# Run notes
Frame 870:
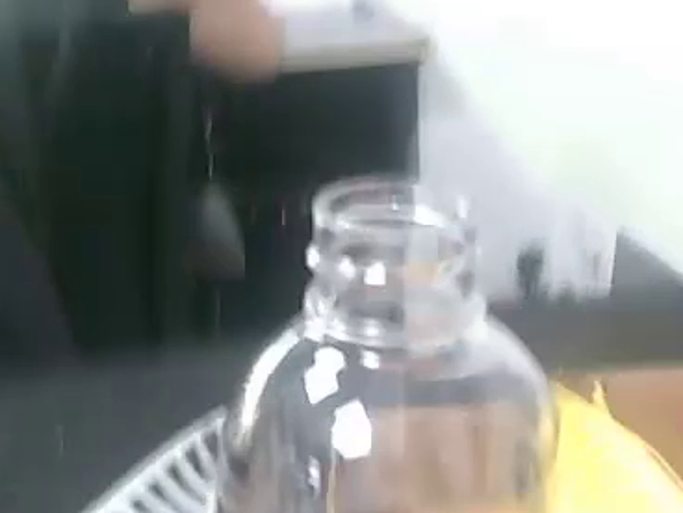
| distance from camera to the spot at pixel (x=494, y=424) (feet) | 0.3 |
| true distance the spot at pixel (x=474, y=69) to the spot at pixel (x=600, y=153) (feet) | 2.0 |
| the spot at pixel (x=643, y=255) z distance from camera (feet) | 4.5 |
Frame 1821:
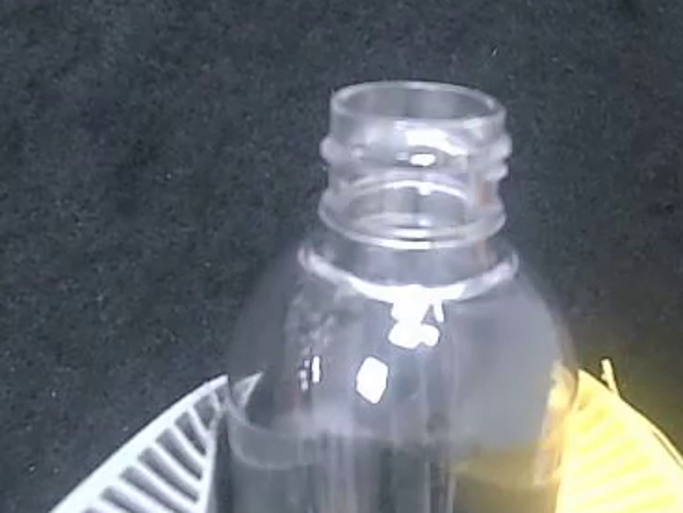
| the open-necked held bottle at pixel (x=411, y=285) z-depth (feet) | 0.3 |
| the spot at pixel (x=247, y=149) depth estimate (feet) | 0.7 |
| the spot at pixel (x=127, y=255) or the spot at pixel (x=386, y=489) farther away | spot at pixel (x=127, y=255) |
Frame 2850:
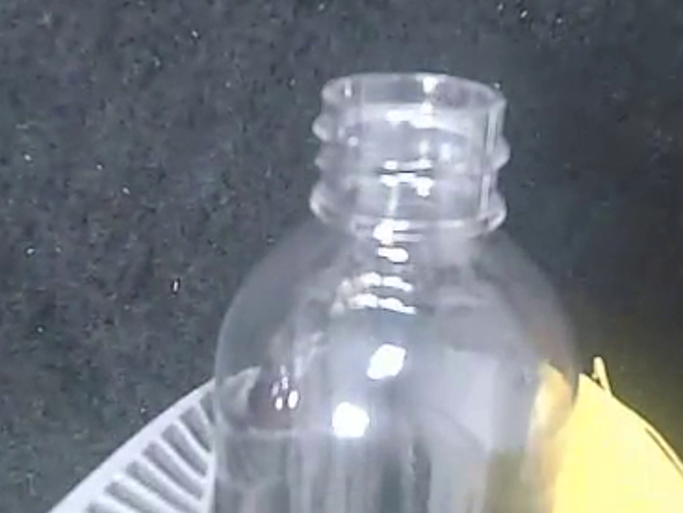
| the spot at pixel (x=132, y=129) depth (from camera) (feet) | 0.5 |
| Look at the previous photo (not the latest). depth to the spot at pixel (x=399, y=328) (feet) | 0.3 |
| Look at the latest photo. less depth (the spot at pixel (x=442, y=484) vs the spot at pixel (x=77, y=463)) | spot at pixel (x=442, y=484) |
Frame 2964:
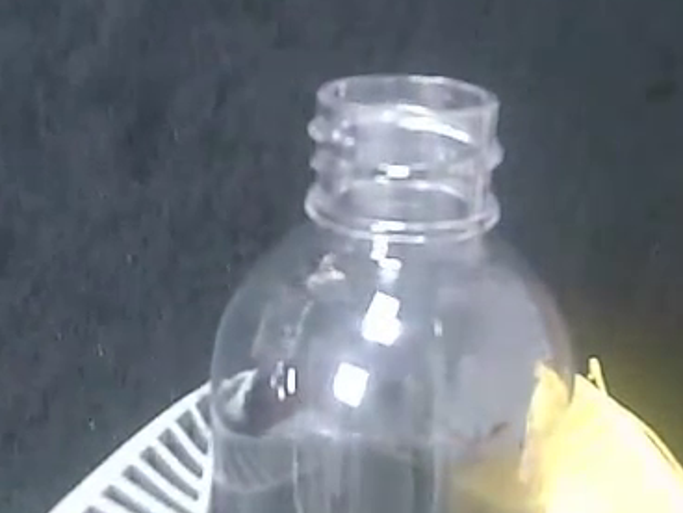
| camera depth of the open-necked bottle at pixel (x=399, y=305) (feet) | 0.3 |
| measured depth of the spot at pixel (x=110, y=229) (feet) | 0.7 |
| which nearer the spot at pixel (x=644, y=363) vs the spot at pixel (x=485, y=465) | spot at pixel (x=485, y=465) |
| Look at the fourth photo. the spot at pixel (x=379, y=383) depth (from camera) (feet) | 0.3 |
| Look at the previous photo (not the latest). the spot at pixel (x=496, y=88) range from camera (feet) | 0.5 |
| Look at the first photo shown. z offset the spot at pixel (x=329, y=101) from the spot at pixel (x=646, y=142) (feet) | 1.3 |
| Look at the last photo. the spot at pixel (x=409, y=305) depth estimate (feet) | 0.3 |
